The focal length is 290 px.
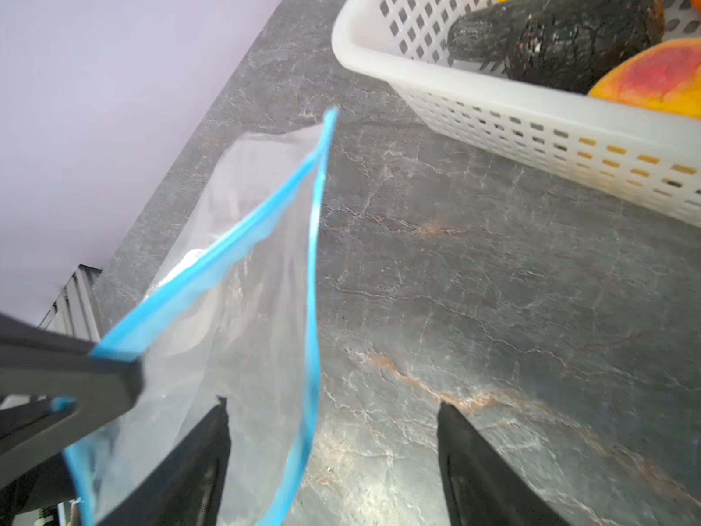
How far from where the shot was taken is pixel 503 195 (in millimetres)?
217

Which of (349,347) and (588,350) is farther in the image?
(349,347)

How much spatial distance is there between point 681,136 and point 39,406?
231 millimetres

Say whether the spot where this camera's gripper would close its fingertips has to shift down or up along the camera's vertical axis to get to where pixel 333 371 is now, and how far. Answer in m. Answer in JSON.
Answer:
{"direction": "down", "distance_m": 0.033}

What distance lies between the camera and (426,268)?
0.740ft

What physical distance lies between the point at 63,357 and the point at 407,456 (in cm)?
18.8

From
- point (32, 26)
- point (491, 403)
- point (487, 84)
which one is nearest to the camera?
point (487, 84)

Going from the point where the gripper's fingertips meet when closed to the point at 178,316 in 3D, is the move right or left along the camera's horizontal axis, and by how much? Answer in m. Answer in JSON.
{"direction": "left", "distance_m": 0.052}

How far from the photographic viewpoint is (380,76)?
0.546ft

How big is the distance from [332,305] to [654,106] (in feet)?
0.70

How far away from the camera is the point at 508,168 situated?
0.22 meters

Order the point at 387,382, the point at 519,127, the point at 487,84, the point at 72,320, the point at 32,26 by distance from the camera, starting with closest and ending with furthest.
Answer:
the point at 487,84, the point at 519,127, the point at 387,382, the point at 32,26, the point at 72,320

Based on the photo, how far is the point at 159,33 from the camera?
16.13 inches

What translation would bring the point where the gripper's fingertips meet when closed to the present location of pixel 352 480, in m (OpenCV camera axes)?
(0.008, 0.091, 0.111)

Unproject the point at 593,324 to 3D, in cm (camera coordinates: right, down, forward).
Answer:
(13.5, 3.2, 17.6)

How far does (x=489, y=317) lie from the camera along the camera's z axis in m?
0.20

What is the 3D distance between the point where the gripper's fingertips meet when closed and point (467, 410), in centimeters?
12.7

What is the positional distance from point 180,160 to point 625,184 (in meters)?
0.51

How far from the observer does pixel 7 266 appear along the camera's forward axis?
16.83 inches

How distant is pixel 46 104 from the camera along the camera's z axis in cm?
36.8

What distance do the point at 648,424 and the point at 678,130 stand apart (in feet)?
0.44

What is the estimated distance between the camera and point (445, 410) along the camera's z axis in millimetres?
96

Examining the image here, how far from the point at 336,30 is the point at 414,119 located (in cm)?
10.7

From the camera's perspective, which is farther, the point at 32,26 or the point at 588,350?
the point at 32,26

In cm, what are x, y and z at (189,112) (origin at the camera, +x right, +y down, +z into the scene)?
(-27.6, -24.1, 48.1)

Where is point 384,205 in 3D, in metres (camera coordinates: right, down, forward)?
(0.028, -0.047, 0.257)

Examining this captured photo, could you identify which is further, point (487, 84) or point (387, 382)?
point (387, 382)
